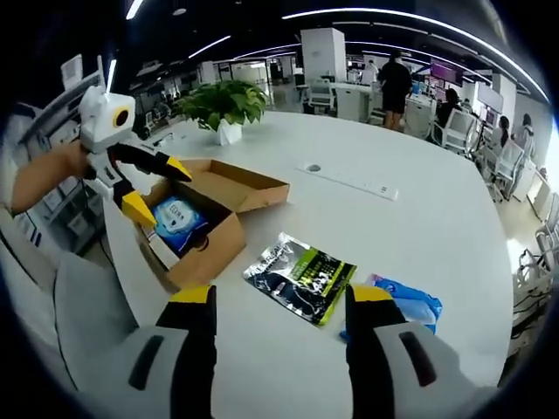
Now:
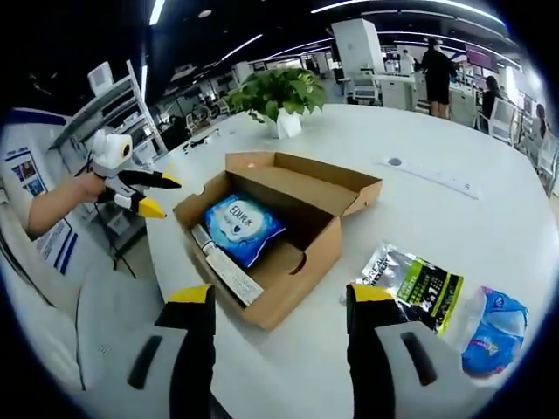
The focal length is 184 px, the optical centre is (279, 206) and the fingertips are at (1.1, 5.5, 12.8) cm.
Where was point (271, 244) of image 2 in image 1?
[196, 234]
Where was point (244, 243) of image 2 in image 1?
[178, 233]
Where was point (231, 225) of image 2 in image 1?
[169, 220]
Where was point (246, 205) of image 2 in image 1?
[181, 204]
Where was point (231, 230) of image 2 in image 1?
[170, 224]
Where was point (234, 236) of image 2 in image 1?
[171, 229]
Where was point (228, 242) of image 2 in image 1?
[167, 233]
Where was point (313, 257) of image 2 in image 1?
[213, 240]
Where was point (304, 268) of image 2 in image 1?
[207, 248]
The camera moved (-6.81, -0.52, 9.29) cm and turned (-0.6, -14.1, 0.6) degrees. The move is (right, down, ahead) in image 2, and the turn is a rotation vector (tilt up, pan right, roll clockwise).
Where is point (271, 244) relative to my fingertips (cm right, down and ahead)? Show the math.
In image 1: (196, 234)
Lens distortion: too large to triangulate
Estimated depth ≈ 31.8 cm
Right of the camera = (x − centre x) × depth ÷ focal length = (271 − 279) × 31.8 ÷ 184 = -1.4 cm
Down from the camera = (y − centre y) × depth ÷ focal length = (244 − 206) × 31.8 ÷ 184 = 6.6 cm
From the fingertips = (right, down, depth) − fingertips = (-1.4, 6.6, 31.8) − (1.1, 5.5, 12.8) = (-2.5, 1.1, 19.0) cm
Is that point where the fingertips would close? no
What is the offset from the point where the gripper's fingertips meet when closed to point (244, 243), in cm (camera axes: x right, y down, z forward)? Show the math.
In image 1: (178, 233)
Lens distortion: too large to triangulate
Estimated depth ≈ 30.1 cm
Right of the camera ≈ -6.0 cm
Down from the camera ≈ 6.2 cm
From the fingertips = (right, down, depth) − fingertips = (-6.0, 6.2, 30.1) − (1.1, 5.5, 12.8) = (-7.1, 0.7, 17.3) cm
Is that point where the fingertips would close? no
